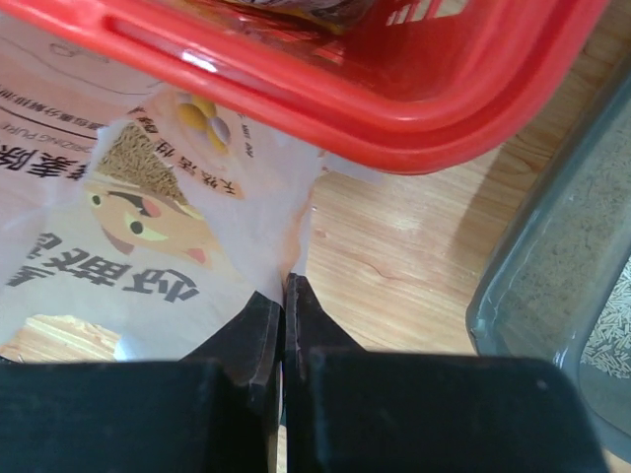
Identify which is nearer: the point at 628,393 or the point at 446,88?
the point at 446,88

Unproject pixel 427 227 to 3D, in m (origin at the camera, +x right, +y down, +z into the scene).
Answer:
(0.084, -0.007, 0.326)

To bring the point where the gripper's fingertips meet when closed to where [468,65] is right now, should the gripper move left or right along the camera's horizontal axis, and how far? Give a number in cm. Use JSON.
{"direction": "right", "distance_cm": 4.4}

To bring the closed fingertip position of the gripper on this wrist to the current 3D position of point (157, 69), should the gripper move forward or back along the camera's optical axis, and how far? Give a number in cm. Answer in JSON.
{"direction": "back", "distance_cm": 7.5}

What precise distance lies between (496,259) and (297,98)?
22.3 centimetres

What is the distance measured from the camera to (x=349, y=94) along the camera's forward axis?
0.239 feet

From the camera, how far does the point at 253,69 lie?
0.07 m

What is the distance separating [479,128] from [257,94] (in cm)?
3.8

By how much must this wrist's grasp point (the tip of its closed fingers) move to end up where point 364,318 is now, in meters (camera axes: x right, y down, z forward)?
(0.058, 0.051, 0.209)

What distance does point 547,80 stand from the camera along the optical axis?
7.0cm

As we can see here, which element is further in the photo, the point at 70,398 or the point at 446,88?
the point at 446,88

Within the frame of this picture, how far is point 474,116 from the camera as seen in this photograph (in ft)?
0.24

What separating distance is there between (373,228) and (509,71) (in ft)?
0.86

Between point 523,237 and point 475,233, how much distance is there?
0.07 meters

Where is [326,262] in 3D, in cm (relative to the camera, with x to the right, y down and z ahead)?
(0.9, 2.1, 34.5)

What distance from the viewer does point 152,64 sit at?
7.3 centimetres

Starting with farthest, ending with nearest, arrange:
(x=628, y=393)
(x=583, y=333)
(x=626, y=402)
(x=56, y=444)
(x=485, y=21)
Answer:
(x=628, y=393) > (x=626, y=402) > (x=583, y=333) > (x=485, y=21) > (x=56, y=444)

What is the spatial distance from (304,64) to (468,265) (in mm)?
290

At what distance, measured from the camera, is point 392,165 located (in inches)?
3.05

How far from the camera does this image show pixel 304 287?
12.8 centimetres

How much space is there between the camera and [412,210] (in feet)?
1.06

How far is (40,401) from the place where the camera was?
3.1 centimetres

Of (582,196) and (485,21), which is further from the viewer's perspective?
(582,196)

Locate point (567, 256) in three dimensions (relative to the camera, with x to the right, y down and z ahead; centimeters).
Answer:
(13.1, 1.1, 23.0)

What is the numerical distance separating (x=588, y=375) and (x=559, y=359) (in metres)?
0.14

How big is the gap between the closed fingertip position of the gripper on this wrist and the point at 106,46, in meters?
0.09

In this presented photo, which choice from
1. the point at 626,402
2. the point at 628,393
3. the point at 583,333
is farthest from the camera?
the point at 628,393
